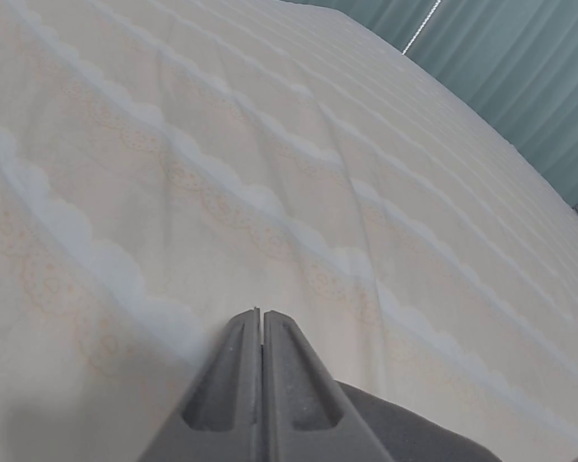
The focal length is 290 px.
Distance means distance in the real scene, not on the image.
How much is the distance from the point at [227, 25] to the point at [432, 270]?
33.4 cm

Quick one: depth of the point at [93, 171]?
10.9 cm

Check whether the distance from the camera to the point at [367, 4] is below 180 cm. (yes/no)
yes

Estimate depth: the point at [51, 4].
14.7 cm

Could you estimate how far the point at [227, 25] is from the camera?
28.4 cm

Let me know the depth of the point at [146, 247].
10.6 cm

